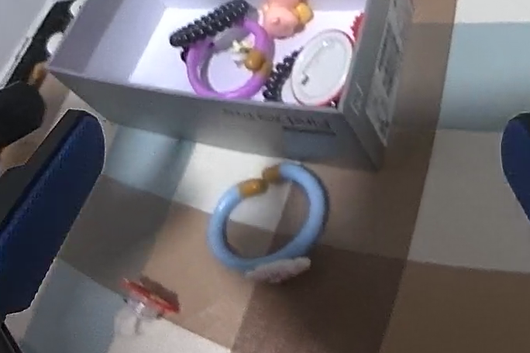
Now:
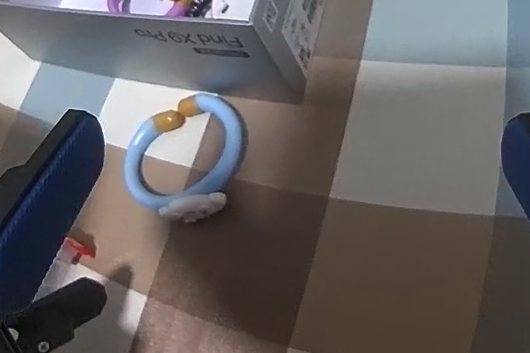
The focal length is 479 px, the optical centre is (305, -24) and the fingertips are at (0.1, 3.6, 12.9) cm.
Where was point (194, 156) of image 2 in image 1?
[277, 221]
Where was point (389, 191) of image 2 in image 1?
[462, 253]
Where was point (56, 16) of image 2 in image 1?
[140, 92]
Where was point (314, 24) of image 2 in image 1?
[392, 96]
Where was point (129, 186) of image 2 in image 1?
[213, 248]
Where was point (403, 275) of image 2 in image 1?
[473, 329]
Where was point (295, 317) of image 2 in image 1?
out of view
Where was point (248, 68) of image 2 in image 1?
[333, 144]
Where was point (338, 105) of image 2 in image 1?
[416, 173]
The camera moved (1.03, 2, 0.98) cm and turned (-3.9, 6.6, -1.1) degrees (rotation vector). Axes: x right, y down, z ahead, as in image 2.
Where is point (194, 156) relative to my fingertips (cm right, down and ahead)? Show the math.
Match in image 1: (277, 221)
Lens distortion: too large to triangulate
Estimated depth ≈ 19.5 cm
Right of the camera ≈ -4.8 cm
Down from the camera ≈ 7.9 cm
From the fingertips = (right, down, depth) − fingertips = (-4.8, 7.9, 19.5) − (0.1, 3.6, 12.9) = (-4.9, 4.3, 6.6) cm
Between the fingers? no
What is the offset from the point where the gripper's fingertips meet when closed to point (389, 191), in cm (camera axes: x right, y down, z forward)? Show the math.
Match in image 1: (462, 253)
Lens distortion: too large to triangulate
Estimated depth ≈ 16.5 cm
Right of the camera ≈ 3.2 cm
Down from the camera ≈ 8.1 cm
From the fingertips = (right, down, depth) − fingertips = (3.2, 8.1, 16.5) − (0.1, 3.6, 12.9) = (3.1, 4.5, 3.6) cm
Between the fingers? no
